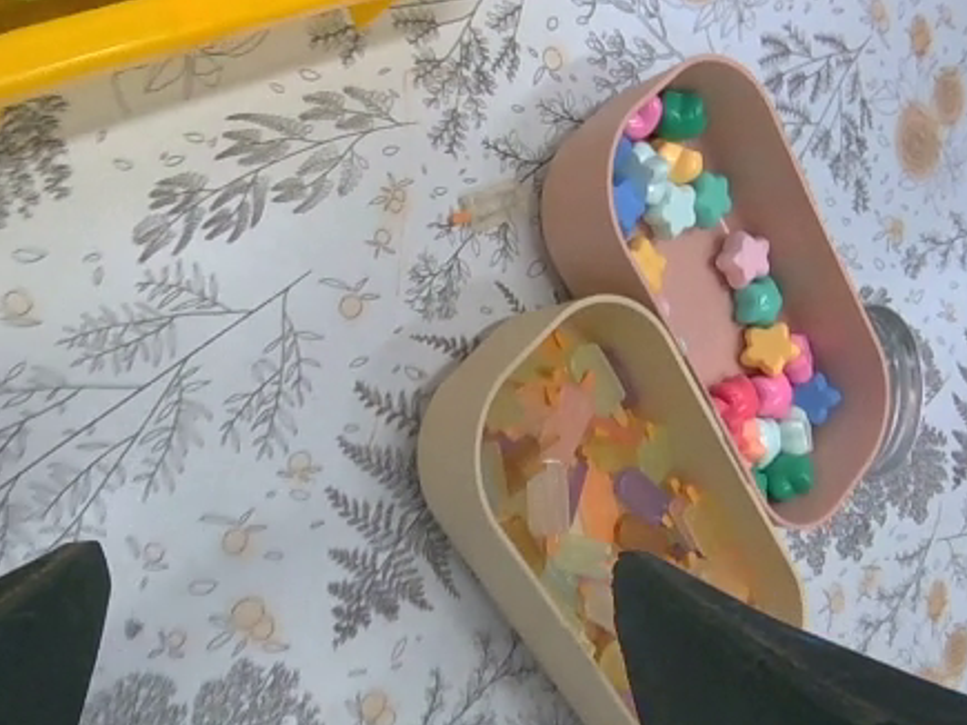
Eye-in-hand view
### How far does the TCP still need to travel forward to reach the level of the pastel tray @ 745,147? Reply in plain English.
To be level with the pastel tray @ 745,147, the gripper must still advance 9.4 inches.

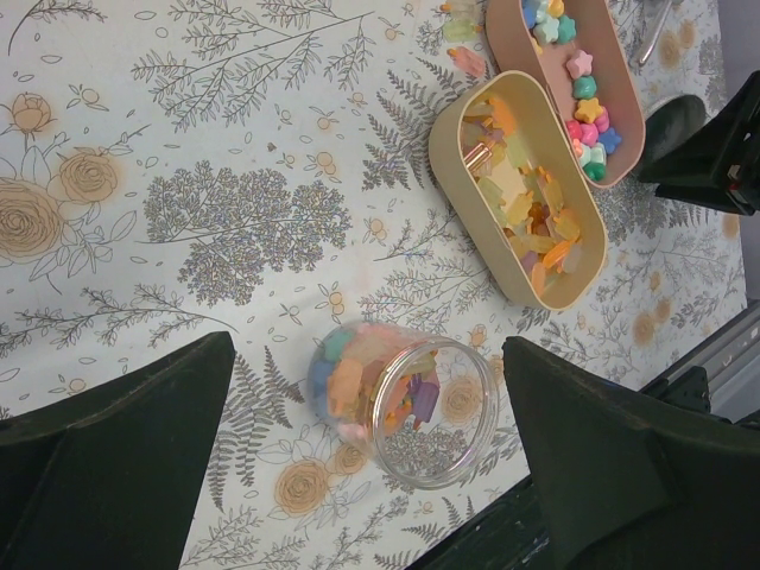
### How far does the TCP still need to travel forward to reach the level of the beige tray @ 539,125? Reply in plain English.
To be level with the beige tray @ 539,125, the gripper must still advance 10.1 inches.

